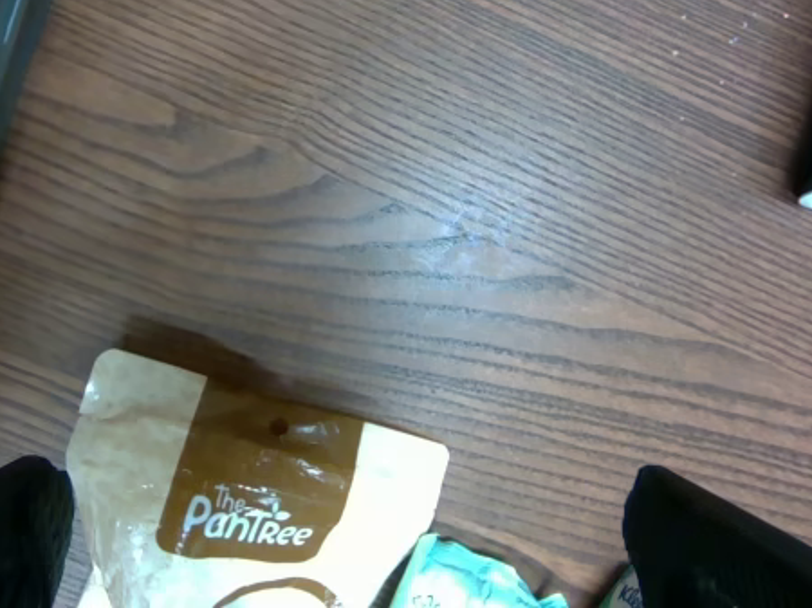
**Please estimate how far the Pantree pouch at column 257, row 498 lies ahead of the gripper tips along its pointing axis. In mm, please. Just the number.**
97

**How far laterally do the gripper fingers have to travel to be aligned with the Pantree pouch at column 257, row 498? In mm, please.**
left by 32

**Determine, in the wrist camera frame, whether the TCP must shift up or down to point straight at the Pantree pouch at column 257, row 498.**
down

